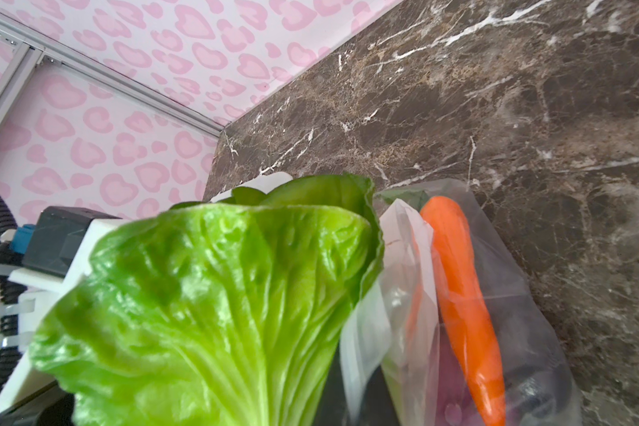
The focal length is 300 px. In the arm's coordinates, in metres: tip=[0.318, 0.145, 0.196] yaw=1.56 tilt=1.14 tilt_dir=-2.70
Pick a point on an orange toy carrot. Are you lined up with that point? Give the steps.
Orange toy carrot: at (479, 355)
Where the gripper would land if lowered vertically: (350, 353)
Error right in the picture: about -0.006 m (measured in the arm's xy plane; from this camera angle, the point appears right of the landing spot)
Error up in the picture: about -0.002 m
Picture right, in the arm's axes = (cos(yaw), sin(yaw)) = (cos(1.56), sin(1.56)) = (0.011, 1.000)
Picture up, in the arm's axes = (-sin(yaw), cos(yaw)) = (-1.000, 0.011)
Move = error right * picture right + error up * picture up = -0.006 * (0.011, 1.000) + (-0.002) * (-1.000, 0.011) = (0.002, -0.006) m
New position = tip + move = (0.318, 0.145) + (0.002, -0.006) = (0.320, 0.139) m
Length of the move = sqrt(0.002^2 + (-0.006)^2) = 0.006 m
Lined up (within 0.02 m)? 0.006 < 0.02, so yes
